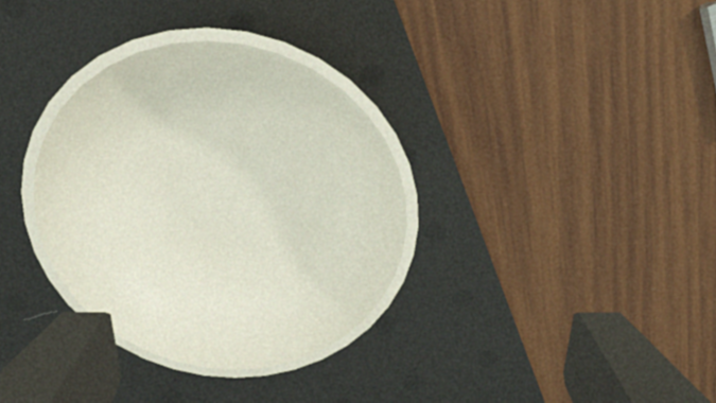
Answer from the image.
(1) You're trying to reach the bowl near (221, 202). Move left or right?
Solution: left
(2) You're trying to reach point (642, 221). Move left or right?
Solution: right
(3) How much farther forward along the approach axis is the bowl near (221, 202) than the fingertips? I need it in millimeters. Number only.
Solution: 91
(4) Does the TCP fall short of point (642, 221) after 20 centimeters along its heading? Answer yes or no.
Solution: no
